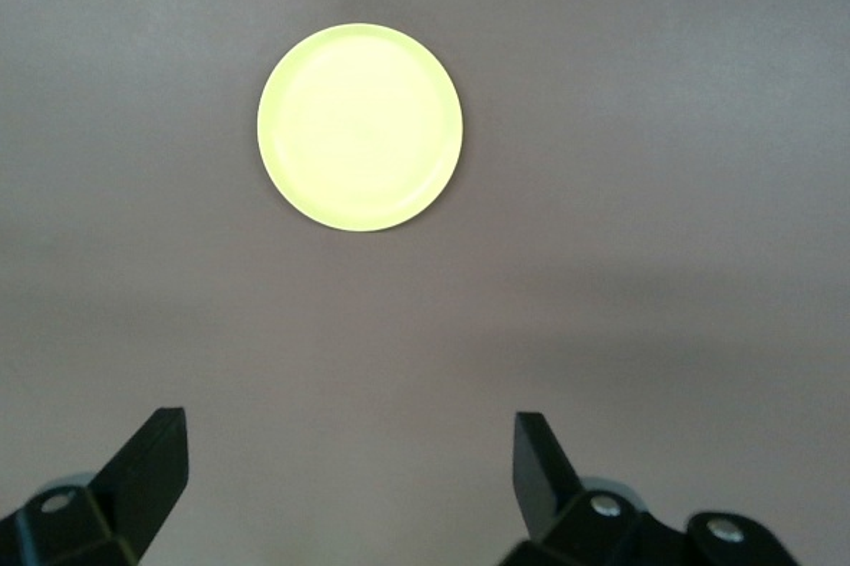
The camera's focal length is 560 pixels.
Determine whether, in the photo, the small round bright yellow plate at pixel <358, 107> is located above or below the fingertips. above
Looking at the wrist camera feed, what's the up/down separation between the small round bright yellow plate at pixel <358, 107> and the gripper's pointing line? up 125 millimetres
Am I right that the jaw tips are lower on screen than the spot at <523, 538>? no
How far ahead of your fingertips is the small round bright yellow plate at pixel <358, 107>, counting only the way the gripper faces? ~364 millimetres
